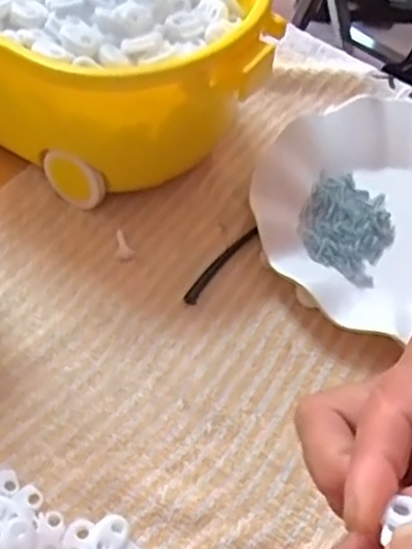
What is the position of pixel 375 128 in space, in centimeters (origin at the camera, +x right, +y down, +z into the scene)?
(10.9, -9.3, 46.8)

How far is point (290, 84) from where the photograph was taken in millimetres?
504

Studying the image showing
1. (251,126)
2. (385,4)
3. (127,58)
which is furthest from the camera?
(385,4)

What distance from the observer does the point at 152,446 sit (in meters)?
0.337

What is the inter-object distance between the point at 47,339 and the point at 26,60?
0.455ft

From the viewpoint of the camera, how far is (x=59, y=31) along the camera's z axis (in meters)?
0.383

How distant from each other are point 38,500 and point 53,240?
0.505 ft

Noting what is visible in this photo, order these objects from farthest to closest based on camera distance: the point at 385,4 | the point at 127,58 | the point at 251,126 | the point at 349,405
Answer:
the point at 385,4 > the point at 251,126 > the point at 127,58 > the point at 349,405

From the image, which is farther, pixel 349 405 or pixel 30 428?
pixel 30 428

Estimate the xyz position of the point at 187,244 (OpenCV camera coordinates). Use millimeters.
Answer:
(-11, -17, 420)

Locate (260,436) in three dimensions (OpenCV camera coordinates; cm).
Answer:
(2.6, 7.9, 34.5)

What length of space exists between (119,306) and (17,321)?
5.4 centimetres

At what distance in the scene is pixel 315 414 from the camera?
0.258 metres

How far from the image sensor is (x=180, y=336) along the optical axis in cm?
37.5

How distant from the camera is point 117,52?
379 mm

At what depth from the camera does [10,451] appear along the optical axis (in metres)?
0.330

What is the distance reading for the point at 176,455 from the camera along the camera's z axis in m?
0.336

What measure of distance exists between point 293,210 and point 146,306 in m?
0.105

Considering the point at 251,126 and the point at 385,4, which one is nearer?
the point at 251,126

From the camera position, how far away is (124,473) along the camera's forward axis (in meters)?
0.328

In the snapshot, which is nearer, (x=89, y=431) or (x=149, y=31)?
(x=89, y=431)

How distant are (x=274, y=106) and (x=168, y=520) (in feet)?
0.960

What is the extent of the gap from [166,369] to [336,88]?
0.253m
